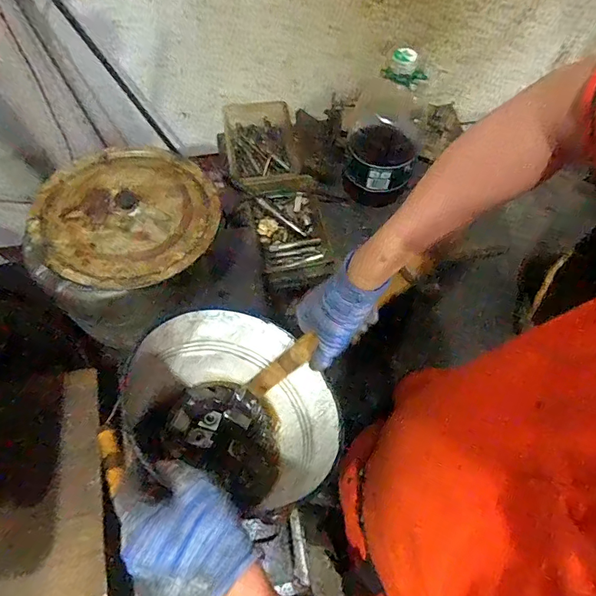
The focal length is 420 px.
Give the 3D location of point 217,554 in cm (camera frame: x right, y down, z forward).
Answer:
(-6.0, 19.1, 31.1)

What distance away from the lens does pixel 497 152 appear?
1.074ft

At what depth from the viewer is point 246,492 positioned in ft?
1.698

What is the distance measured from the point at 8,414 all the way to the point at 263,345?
0.378m

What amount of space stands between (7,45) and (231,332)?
2.635 ft

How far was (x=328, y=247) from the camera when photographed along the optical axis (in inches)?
39.43

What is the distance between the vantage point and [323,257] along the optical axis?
972 mm

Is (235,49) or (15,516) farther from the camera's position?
(235,49)

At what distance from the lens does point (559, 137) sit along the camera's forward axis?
0.290 m

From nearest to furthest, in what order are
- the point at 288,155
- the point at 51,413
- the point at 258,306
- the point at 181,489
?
the point at 181,489 → the point at 51,413 → the point at 258,306 → the point at 288,155

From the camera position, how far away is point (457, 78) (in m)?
1.318

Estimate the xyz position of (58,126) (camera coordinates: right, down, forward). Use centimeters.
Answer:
(-57.4, -41.0, 100.2)

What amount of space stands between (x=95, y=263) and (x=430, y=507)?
0.486 meters

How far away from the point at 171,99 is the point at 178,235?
2.679 feet

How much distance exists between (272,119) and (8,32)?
601 mm

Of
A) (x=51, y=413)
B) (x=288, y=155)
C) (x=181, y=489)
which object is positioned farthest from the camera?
(x=288, y=155)

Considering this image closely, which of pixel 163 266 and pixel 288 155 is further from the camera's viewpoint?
pixel 288 155

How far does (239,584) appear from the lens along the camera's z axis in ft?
1.023

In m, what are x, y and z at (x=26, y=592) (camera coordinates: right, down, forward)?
(-0.338, 0.367, 0.520)

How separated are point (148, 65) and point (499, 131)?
41.92 inches

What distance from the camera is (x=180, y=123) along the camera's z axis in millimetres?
1289

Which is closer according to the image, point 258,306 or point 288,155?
point 258,306

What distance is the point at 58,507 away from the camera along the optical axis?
574 millimetres
